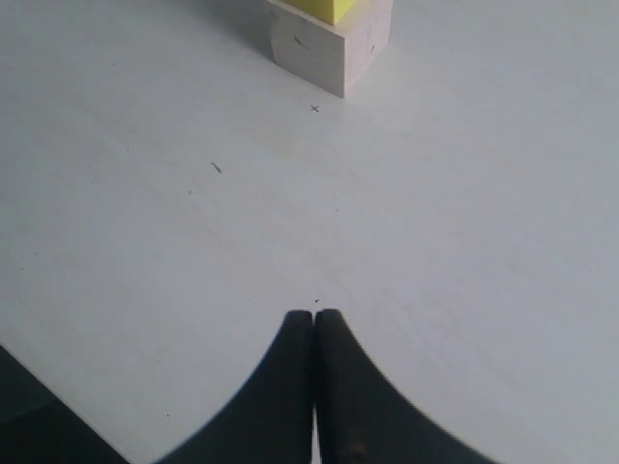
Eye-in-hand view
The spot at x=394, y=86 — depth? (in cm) Roughly 45.0cm from the viewpoint.
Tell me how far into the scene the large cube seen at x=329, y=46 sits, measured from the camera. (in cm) That's 39.8cm.
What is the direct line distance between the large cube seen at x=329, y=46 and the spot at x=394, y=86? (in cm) The distance is about 8.4cm.
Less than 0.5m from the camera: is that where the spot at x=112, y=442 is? yes
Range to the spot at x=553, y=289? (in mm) Close to 365mm.
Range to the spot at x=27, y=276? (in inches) 15.9in or so.
